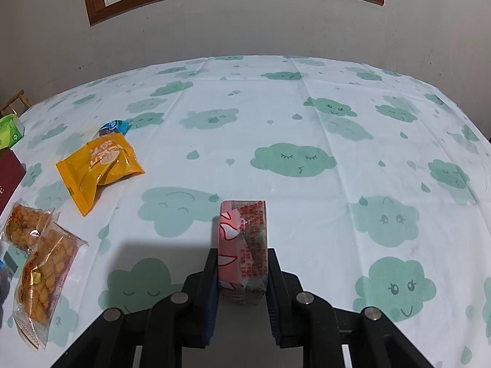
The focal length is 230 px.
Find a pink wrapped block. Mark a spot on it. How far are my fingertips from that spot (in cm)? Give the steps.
Where the fingertips would meet: pixel (242, 257), depth ≈ 12.9 cm
Pink wrapped block: pixel (243, 246), depth ≈ 10.4 cm
Ahead = object depth - fingertip depth = 10.4 - 12.9 = -2.5 cm
Right of the fingertips ≈ 0.0 cm
Down from the fingertips ≈ -1.3 cm
Straight-line distance = sqrt(ahead^2 + right^2 + down^2) = sqrt((-2.5)^2 + 0.0^2 + (-1.3)^2) = 2.8 cm
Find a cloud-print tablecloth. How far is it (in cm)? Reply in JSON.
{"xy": [318, 118], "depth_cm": 23.1}
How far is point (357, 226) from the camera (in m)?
0.141
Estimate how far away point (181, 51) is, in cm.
95.4
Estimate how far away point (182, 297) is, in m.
0.077
